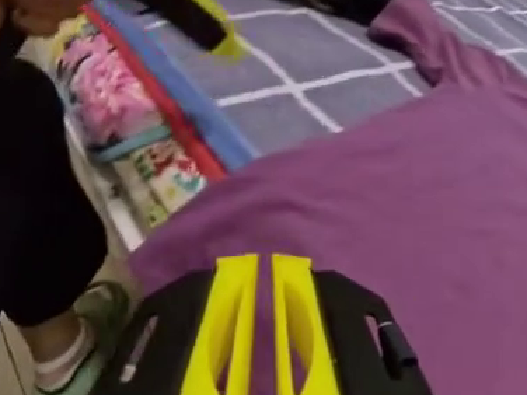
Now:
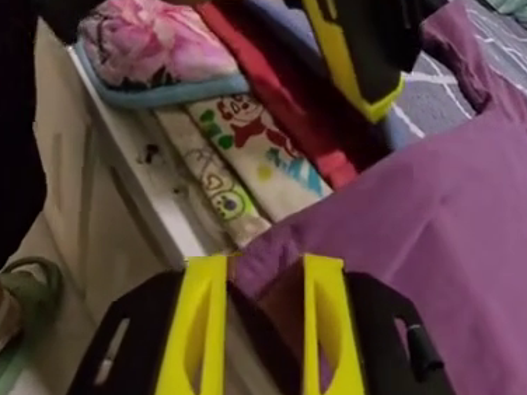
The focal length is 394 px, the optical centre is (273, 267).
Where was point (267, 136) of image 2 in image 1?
[176, 165]
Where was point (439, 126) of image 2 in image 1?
[363, 115]
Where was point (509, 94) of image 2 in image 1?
[486, 62]
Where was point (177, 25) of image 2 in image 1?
[123, 97]
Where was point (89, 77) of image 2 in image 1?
[80, 145]
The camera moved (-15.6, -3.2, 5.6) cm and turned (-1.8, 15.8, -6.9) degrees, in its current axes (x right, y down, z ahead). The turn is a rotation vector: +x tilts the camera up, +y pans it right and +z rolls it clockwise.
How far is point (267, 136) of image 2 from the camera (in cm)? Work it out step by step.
Same point in image 1: (176, 165)
Lens distortion: small
With the camera's turn undone = (176, 165) rotated by (1.8, -15.8, 6.9) degrees = (64, 120)
Shift in x = 64 − 267 = -203 px
Pixels from centre = 64 − 273 = -209 px
Depth = (focal length × move right − pixels from centre × move ahead) ÷ shift = (394 × (-15.6) − (-209) × 5.6) ÷ (-203) = (-6146.4 − (-1170.4)) ÷ (-203) = -4976 ÷ (-203) = 24.5 cm
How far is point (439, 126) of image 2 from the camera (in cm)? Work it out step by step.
Same point in image 1: (363, 115)
Lens distortion: too large to triangulate
Depth ≈ 35.7 cm
